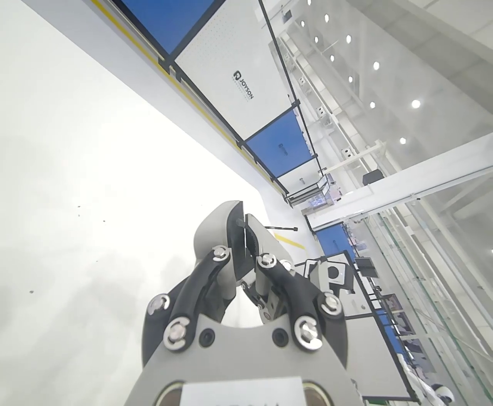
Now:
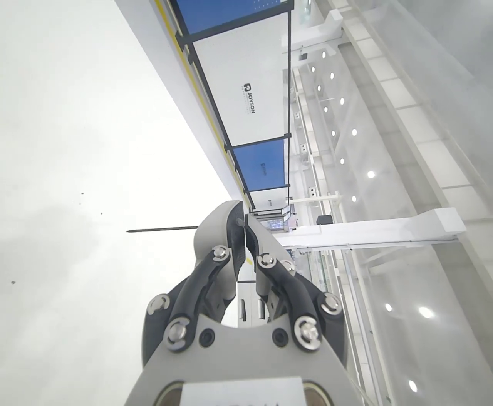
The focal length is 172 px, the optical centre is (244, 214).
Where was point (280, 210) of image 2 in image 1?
[316, 185]
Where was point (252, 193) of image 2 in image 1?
[280, 178]
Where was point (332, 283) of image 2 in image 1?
[407, 245]
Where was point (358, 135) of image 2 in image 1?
[382, 67]
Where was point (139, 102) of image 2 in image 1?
[115, 119]
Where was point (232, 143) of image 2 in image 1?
[244, 138]
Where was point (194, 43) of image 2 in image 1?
[176, 60]
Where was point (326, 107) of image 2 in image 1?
[332, 55]
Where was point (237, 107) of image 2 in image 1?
[235, 100]
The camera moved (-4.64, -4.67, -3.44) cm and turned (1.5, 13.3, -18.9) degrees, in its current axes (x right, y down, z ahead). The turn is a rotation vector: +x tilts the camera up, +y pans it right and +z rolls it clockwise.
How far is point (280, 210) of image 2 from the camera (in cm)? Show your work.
Same point in image 1: (316, 185)
Lens distortion: small
Without the rotation = (316, 185) rotated by (-1.5, -13.3, 18.9) degrees = (277, 208)
Parallax in x = 277 - 280 = -3 px, too small to triangulate
Depth ≈ 372.1 cm
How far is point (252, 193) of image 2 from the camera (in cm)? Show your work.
Same point in image 1: (280, 178)
Lens distortion: small
Without the rotation = (280, 178) rotated by (-1.5, -13.3, 18.9) degrees = (249, 190)
Parallax in x = 249 - 252 = -3 px, too small to triangulate
Depth ≈ 358.5 cm
